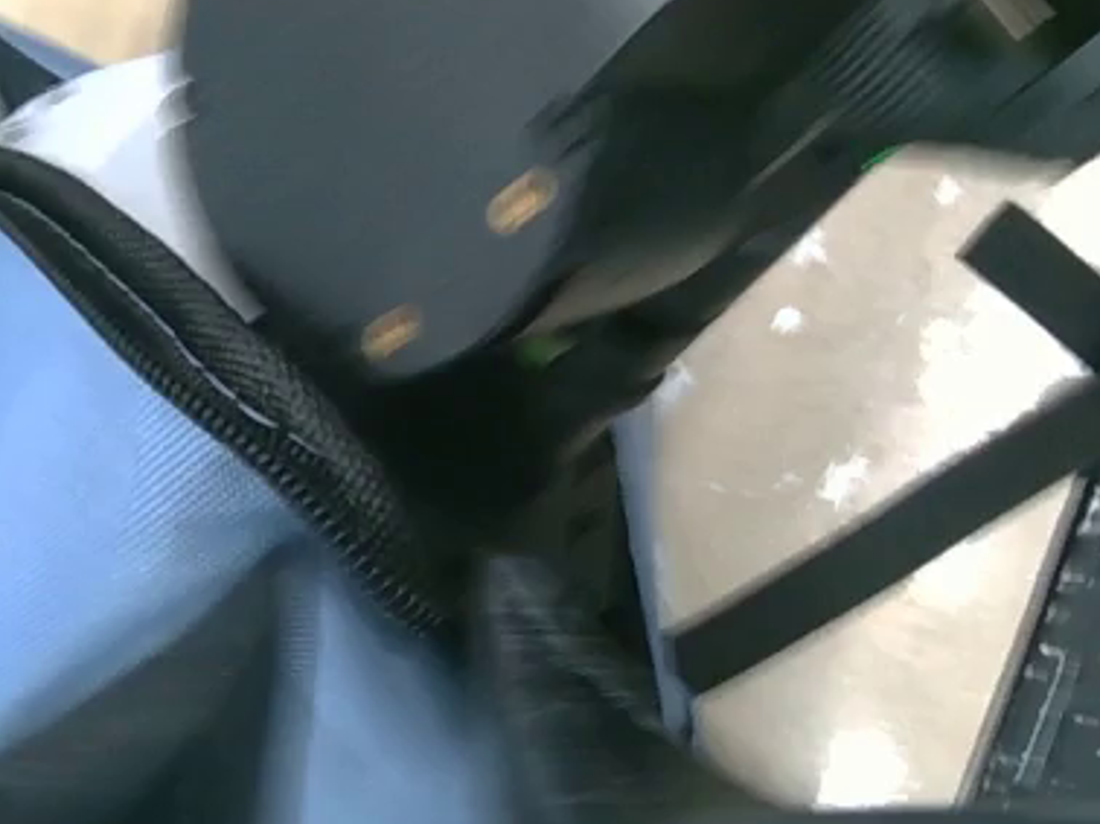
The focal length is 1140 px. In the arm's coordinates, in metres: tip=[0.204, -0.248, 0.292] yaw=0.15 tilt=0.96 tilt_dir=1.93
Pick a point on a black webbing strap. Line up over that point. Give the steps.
Black webbing strap: at (1081, 423)
Going straight down, the gripper lands at: (624, 516)
Error right in the image ≈ 0.154 m
Error up in the image ≈ 0.033 m
Image right, in the arm's axes = (cos(yaw), sin(yaw)) = (cos(0.15), sin(0.15)) = (0.989, 0.149)
Image up, in the arm's axes = (-sin(yaw), cos(yaw)) = (-0.149, 0.989)
Move = error right × image right + error up × image up = 0.154 × (0.989, 0.149) + 0.033 × (-0.149, 0.989) = (0.147, 0.056) m
New position = tip + move = (0.204, -0.248) + (0.147, 0.056) = (0.351, -0.192) m
Length of the move = √(0.147² + 0.056²) = 0.157 m
Lined up to begin with (within 0.02 m)? 0.157 ≥ 0.02, so no
